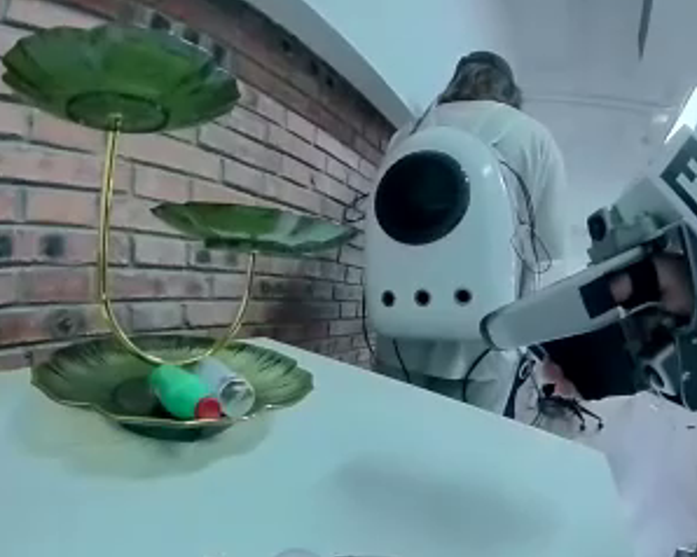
At what distance from the camera does the tiered leaf-dish stand at pixel x=106, y=167 appear in centimeters? No need to be exact. Number only. If something is missing from the image, reply 'absent'.
Answer: 23
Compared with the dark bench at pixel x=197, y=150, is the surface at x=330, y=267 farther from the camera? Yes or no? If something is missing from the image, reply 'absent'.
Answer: absent
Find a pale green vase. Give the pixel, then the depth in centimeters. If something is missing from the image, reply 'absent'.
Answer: absent
